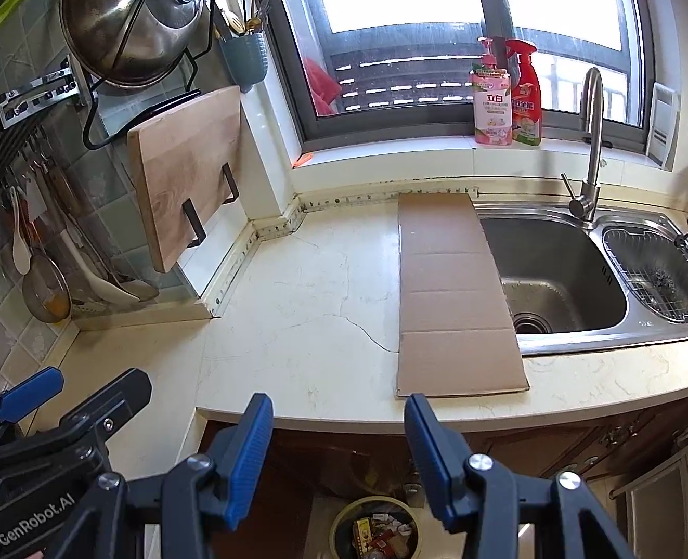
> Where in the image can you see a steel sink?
(561,272)
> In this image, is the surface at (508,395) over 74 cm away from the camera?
No.
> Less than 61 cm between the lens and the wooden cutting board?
Yes.
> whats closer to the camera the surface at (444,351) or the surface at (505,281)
surface at (444,351)
